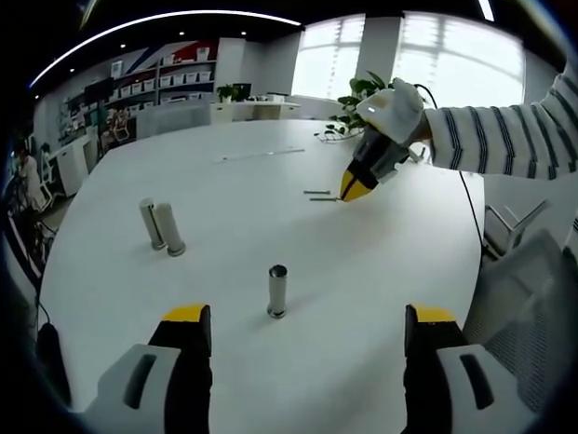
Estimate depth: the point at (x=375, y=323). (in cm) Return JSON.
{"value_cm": 17}
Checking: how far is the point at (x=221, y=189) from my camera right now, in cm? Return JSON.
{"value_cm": 36}
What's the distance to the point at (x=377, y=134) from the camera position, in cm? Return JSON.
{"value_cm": 25}
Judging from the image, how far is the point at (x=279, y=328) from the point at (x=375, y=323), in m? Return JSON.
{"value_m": 0.10}
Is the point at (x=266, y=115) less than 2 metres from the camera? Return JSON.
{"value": false}
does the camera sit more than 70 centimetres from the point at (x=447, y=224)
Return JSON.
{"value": false}
